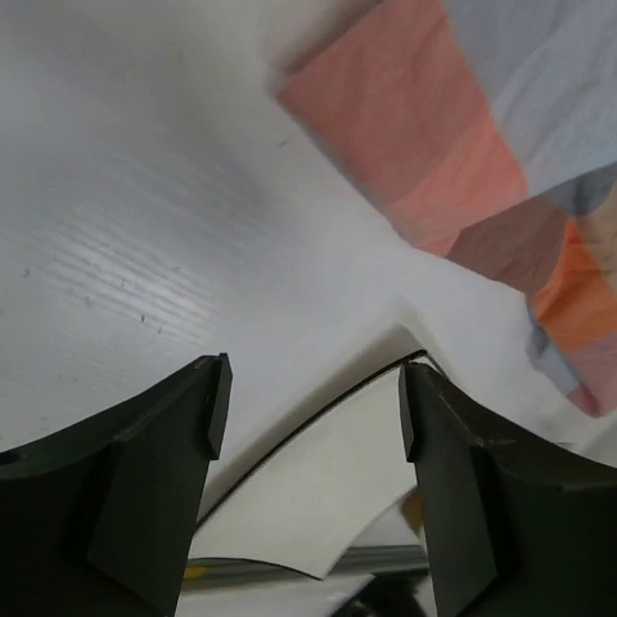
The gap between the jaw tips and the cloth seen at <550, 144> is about 0.16m.
